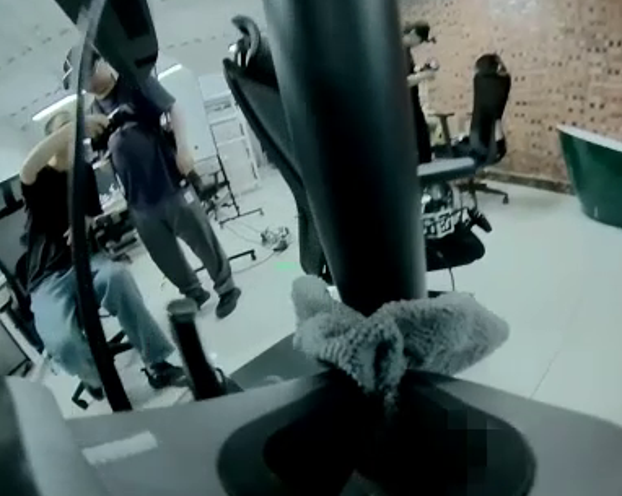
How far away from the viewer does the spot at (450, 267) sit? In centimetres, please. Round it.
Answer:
It's 61 cm away.
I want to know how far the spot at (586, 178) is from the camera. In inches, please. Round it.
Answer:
I'd say 40 in.
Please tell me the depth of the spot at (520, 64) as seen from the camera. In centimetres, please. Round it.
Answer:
I'd estimate 143 cm.
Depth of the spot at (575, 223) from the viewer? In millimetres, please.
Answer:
Looks like 1120 mm.
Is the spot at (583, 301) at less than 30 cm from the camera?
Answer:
no
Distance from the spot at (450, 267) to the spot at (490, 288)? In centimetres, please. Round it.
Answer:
The distance is about 66 cm.
